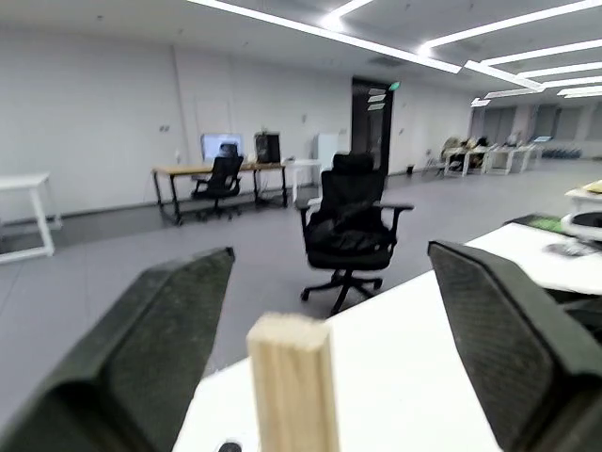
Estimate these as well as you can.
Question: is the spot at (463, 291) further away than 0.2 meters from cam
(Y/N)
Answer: N.

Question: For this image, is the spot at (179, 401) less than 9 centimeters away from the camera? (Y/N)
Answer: Y.

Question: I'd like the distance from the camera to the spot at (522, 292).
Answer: About 6.1 centimeters.

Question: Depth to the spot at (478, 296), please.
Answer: About 7.0 centimeters.

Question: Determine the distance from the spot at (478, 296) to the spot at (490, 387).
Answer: About 2.1 centimeters.

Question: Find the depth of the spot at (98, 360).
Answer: About 4.9 centimeters.

